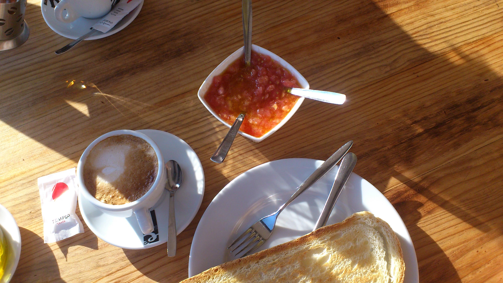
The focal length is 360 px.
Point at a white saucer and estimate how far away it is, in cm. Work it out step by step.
Position in the image: (293, 218)
Edge pixels: (200, 218), (392, 206)
Size in the image = sqrt((392 - 200)**2 + (218 - 206)**2) = 192 px
Physical size ~ 20.5 cm
Depth = focal length * physical size / size in the image = 360 * 20.5 / 192 = 38.4 cm
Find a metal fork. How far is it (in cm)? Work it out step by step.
Position in the image: (270, 220)
Edge pixels: (234, 255), (352, 140)
Size in the image = sqrt((352 - 234)**2 + (255 - 140)**2) = 165 px
Physical size ~ 17.4 cm
Depth = focal length * physical size / size in the image = 360 * 17.4 / 165 = 38.0 cm
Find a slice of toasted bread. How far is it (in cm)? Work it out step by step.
Position in the image: (322, 257)
Edge pixels: (183, 281), (399, 246)
Size in the image = sqrt((399 - 183)**2 + (281 - 246)**2) = 219 px
Physical size ~ 22.4 cm
Depth = focal length * physical size / size in the image = 360 * 22.4 / 219 = 36.8 cm
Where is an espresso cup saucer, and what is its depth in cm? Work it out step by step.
Position in the image: (160, 211)
Edge pixels: (106, 242), (199, 160)
Size in the image = sqrt((199 - 106)**2 + (242 - 160)**2) = 124 px
Physical size ~ 13.0 cm
Depth = focal length * physical size / size in the image = 360 * 13.0 / 124 = 37.7 cm
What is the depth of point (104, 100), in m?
0.437
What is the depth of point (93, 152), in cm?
35.6
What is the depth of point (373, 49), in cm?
45.9
